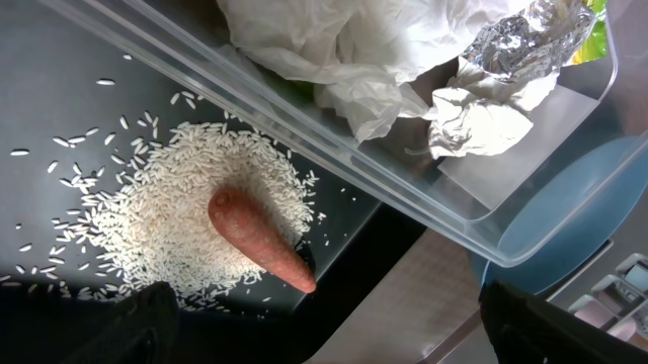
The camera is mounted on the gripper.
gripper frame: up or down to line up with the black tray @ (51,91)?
up
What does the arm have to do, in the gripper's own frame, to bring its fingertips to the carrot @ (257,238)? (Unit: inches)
1.5 inches to the left; 1.6 inches down; 3.4 inches forward
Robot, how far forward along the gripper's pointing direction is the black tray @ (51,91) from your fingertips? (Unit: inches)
2.9 inches
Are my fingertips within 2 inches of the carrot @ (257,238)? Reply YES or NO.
NO
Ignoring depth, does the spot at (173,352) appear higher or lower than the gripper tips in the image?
lower
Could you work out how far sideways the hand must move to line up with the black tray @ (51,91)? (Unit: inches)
4.7 inches to the left
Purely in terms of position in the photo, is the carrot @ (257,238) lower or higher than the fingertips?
higher
